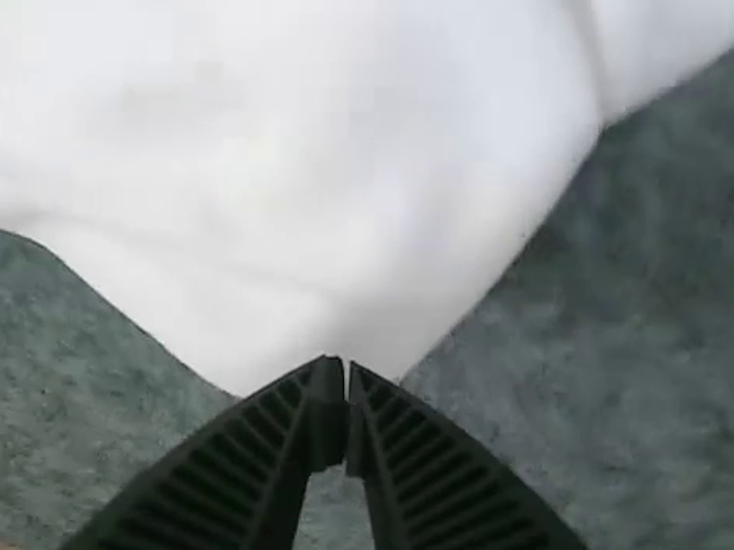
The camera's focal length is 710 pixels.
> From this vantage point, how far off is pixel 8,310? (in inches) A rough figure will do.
Roughly 7 inches.
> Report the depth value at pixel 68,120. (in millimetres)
Its depth is about 144 millimetres.
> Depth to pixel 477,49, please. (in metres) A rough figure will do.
Estimated at 0.12 metres.
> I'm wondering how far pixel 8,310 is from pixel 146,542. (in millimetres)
Approximately 111 millimetres.
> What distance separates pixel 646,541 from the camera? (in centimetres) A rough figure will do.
Its depth is about 19 centimetres.
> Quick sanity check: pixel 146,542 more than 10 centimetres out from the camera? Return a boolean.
False
